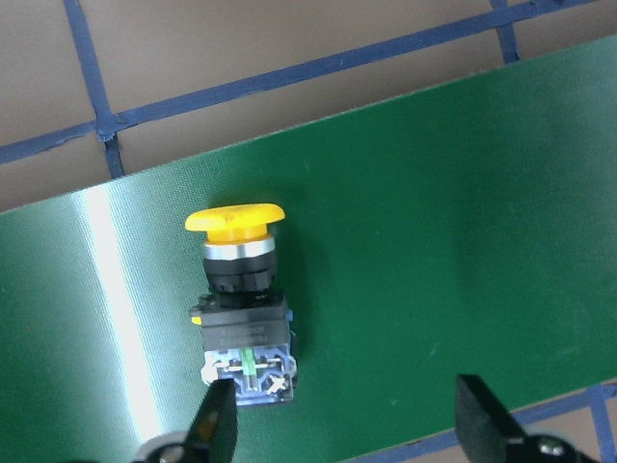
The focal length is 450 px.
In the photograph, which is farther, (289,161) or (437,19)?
(437,19)

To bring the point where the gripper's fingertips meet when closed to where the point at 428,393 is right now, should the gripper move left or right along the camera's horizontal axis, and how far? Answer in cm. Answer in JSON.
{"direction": "right", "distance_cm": 4.1}

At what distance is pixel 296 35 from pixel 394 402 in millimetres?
208

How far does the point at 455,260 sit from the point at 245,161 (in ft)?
0.341

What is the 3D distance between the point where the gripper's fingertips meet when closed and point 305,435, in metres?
0.055

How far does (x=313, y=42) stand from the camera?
0.871ft

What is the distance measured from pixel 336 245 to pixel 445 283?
52 mm

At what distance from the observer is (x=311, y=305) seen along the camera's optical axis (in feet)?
0.660

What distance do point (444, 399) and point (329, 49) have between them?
0.659 feet

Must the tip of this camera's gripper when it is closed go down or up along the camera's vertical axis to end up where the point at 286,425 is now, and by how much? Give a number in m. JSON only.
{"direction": "down", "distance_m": 0.030}

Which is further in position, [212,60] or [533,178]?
[212,60]

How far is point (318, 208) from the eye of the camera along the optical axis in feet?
0.658

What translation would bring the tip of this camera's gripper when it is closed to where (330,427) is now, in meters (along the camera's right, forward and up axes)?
(-0.003, 0.042, -0.031)

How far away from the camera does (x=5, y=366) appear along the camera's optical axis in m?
0.199

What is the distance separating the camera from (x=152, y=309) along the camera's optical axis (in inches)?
7.92

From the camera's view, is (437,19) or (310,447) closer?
(310,447)

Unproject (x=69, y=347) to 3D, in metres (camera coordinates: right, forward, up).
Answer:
(-0.108, 0.201, -0.052)

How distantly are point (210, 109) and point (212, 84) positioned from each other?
0.58 inches

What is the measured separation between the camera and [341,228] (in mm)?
201

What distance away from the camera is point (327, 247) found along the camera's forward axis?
0.201 metres

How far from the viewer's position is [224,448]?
13.0 cm

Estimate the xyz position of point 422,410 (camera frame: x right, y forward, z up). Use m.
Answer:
(0.051, 0.202, -0.081)

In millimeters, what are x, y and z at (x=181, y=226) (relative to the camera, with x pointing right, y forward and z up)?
(-57, 200, 2)

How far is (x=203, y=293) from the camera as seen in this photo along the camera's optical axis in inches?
7.91

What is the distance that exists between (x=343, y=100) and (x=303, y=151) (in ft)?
0.277
